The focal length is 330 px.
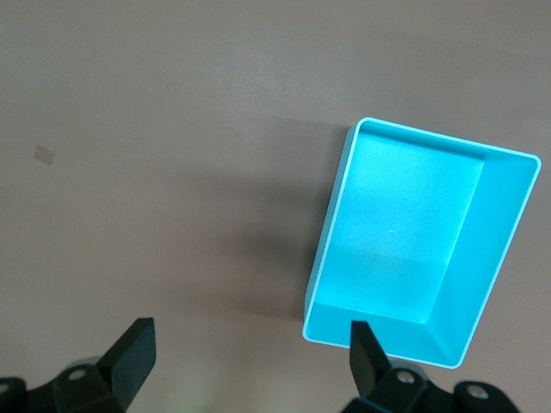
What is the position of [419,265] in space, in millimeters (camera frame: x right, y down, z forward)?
(236, 96, 550)

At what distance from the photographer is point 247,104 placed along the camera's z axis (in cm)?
50.0

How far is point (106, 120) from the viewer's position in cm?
50.8

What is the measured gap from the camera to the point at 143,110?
0.50 metres

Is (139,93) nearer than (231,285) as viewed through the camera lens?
Yes

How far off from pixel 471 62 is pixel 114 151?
55.3 cm

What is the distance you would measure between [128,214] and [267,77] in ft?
1.02

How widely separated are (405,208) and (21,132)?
615 millimetres

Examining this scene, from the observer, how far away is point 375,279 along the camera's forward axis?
0.56m

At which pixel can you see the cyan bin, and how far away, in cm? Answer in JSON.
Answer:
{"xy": [423, 249], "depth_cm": 54.5}

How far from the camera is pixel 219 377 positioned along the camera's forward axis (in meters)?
0.61

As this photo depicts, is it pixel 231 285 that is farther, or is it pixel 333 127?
pixel 231 285

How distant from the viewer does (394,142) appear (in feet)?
1.66

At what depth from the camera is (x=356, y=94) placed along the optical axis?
49.4 centimetres

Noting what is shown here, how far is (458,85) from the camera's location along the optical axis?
489 millimetres

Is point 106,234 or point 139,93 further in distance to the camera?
point 106,234

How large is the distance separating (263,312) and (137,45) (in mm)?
467

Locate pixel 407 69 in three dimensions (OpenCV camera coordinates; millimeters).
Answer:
(191, -204, 485)
